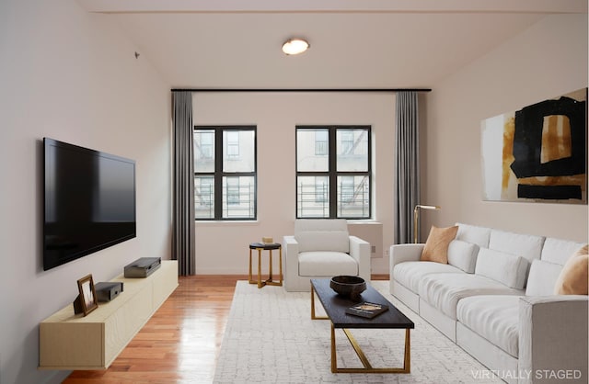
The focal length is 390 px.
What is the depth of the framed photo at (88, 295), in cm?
265.4
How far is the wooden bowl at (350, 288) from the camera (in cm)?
301.3
